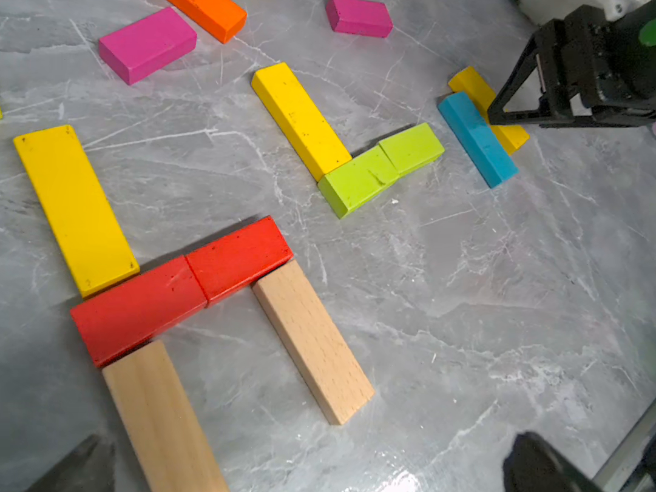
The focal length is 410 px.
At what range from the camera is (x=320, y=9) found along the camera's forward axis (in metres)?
0.37

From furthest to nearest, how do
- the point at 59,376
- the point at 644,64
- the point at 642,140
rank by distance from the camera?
1. the point at 642,140
2. the point at 644,64
3. the point at 59,376

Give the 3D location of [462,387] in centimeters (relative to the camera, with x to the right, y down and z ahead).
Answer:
(9.3, 9.1, 29.0)

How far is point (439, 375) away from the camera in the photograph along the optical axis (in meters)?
0.29

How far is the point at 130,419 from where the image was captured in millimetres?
194

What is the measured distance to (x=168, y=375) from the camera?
0.21m

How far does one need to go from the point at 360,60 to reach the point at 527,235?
0.21 m

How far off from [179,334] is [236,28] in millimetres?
223

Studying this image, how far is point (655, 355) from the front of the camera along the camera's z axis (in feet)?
1.27

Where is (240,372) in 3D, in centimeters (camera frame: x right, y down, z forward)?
(-5.0, 6.6, 23.4)

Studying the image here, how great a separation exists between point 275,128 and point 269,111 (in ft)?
0.04

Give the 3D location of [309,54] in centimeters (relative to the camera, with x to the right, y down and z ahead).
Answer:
(-1.6, -15.5, 34.3)

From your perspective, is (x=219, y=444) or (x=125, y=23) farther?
(x=125, y=23)

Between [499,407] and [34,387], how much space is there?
282 millimetres

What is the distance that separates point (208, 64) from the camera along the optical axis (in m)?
0.30

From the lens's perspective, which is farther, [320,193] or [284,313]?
[320,193]

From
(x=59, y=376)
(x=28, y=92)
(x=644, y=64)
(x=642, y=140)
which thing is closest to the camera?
(x=59, y=376)

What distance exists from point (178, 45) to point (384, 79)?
183 mm

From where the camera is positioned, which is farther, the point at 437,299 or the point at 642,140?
the point at 642,140

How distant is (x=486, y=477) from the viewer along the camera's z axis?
0.27 metres

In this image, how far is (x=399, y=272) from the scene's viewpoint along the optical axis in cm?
30.0

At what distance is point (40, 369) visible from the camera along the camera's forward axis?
0.20 metres

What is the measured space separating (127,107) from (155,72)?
3.4 cm
